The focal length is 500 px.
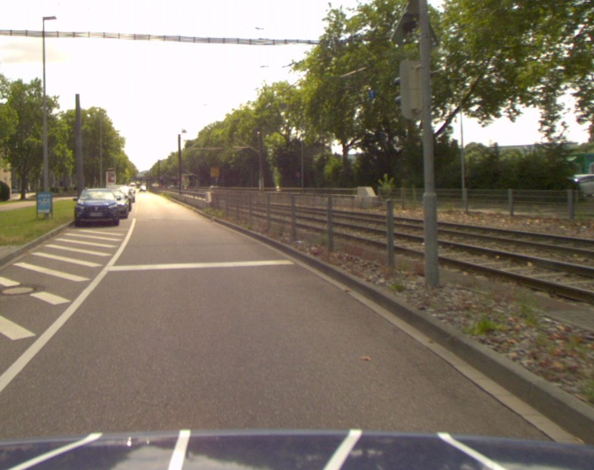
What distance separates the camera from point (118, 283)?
8368 mm

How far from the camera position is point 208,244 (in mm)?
14654

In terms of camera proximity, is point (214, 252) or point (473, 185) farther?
point (473, 185)

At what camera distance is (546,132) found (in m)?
32.1

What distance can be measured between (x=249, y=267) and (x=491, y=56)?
2650 centimetres

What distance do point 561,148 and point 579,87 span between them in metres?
4.01

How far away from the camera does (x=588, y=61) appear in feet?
91.2

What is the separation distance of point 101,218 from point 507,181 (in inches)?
1048

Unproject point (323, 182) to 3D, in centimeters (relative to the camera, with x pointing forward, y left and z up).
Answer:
(6467, -241, 662)

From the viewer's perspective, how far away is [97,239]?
15.0 m

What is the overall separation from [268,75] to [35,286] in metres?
11.4

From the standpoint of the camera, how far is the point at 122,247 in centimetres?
1316

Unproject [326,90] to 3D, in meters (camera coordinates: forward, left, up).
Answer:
(45.91, -2.08, 12.98)

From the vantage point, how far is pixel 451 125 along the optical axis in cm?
4423

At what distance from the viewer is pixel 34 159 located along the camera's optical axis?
57.4 m

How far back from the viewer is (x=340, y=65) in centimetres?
4351

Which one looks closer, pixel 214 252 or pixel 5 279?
pixel 5 279

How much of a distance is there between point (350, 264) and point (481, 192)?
99.6 feet

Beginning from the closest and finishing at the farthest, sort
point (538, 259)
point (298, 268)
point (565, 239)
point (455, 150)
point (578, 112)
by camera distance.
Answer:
point (298, 268)
point (538, 259)
point (565, 239)
point (578, 112)
point (455, 150)

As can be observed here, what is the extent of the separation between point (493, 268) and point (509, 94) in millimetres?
30848

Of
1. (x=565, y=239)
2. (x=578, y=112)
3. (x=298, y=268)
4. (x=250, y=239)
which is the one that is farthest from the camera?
(x=578, y=112)

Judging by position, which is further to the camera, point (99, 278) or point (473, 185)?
point (473, 185)

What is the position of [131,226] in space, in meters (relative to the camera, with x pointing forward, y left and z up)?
(19.80, 6.94, 0.31)
